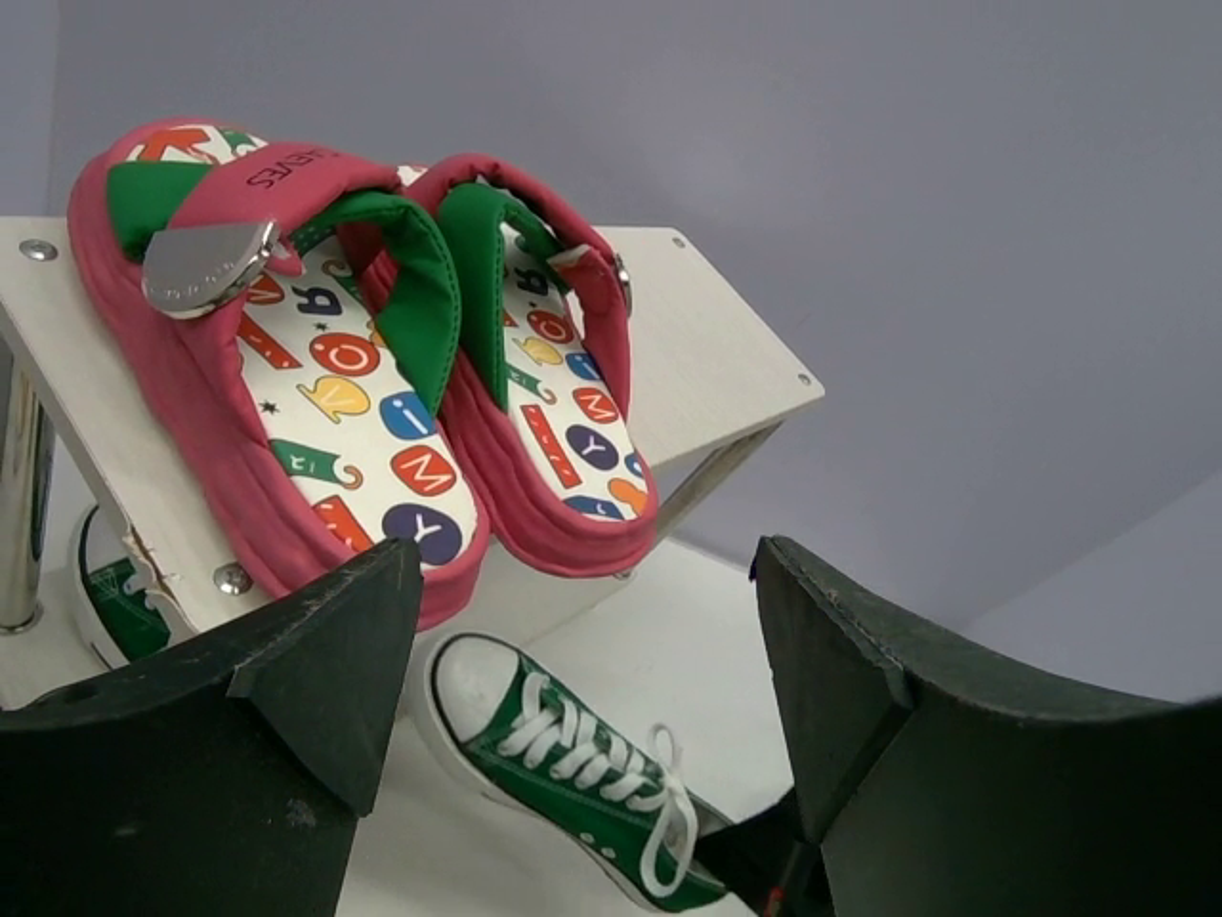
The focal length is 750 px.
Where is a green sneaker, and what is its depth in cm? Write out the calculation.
Pixel: (503, 725)
Endpoints: (429, 661), (694, 845)
Size in pixels = √((694 - 429)² + (845 - 661)²) = 323 px
Actual size ≈ 19.4 cm
Distance = focal length × actual size / size in pixels = 750 × 19.4 / 323 = 45.0 cm
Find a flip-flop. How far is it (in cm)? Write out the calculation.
Pixel: (294, 400)
Endpoints: (172, 438), (455, 286)
Size in pixels = √((455 - 172)² + (438 - 286)²) = 321 px
Actual size ≈ 11.1 cm
Distance = focal length × actual size / size in pixels = 750 × 11.1 / 321 = 25.9 cm
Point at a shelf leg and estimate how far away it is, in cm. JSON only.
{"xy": [27, 438], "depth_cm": 33.2}
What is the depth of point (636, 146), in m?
0.609
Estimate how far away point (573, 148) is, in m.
0.612
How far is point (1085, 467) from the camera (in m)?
0.839
